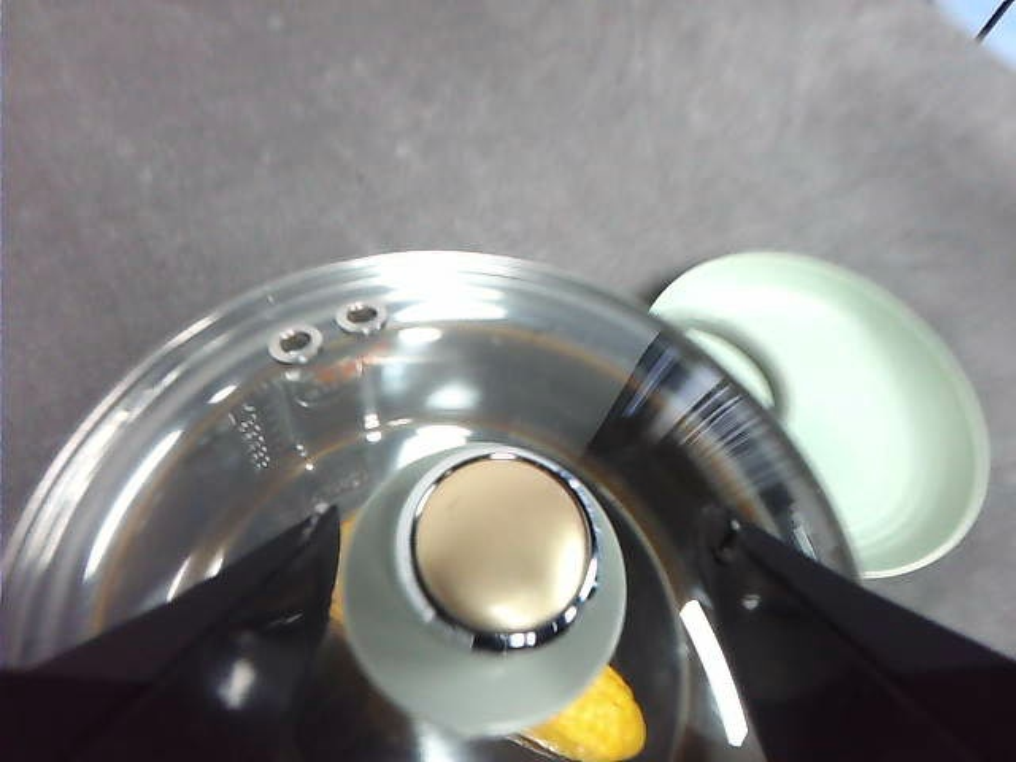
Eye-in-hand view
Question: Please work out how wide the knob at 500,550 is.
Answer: 3.9 cm

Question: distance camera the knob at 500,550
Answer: 15.7 cm

